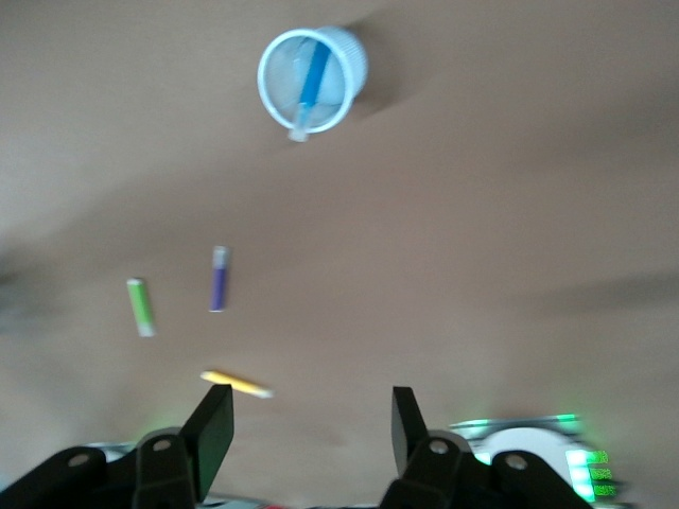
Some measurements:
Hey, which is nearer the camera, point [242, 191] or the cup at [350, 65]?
The cup at [350, 65].
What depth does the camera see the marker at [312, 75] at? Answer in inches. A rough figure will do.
16 inches.
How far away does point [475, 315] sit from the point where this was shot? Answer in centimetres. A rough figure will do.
59 centimetres.
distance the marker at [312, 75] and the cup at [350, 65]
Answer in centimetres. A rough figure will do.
6 centimetres.
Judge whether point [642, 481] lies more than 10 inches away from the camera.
Yes.
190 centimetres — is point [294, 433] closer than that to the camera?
Yes.
